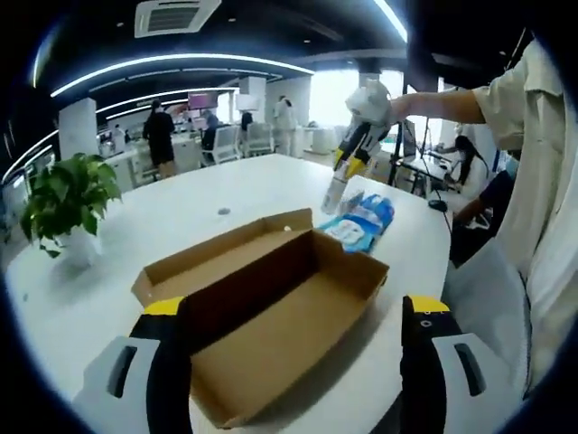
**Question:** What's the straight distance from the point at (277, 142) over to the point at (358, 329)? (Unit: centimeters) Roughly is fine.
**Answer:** around 372 centimeters

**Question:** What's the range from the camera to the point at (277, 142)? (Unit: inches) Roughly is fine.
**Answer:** around 141 inches

